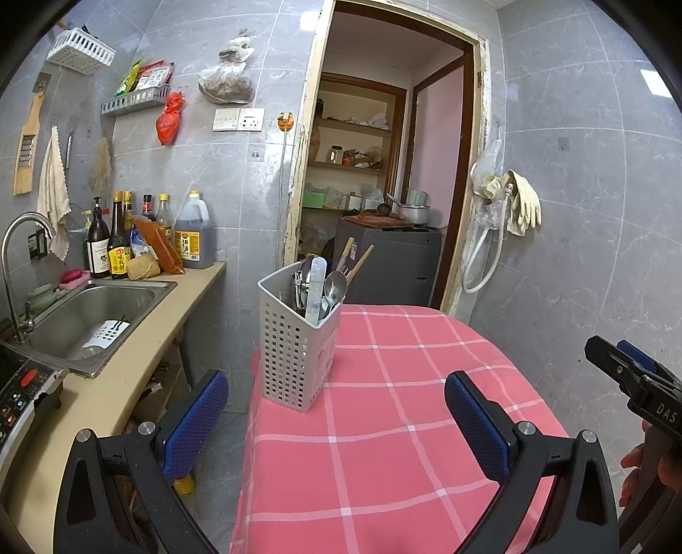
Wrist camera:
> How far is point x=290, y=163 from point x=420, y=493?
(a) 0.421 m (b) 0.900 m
b
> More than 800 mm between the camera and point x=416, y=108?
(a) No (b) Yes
b
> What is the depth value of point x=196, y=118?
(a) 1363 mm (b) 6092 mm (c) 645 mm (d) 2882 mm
c
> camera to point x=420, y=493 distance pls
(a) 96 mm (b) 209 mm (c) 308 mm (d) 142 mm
b
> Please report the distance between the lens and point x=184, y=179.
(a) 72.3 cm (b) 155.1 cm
a
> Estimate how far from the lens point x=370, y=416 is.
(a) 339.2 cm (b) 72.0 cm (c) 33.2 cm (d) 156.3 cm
c
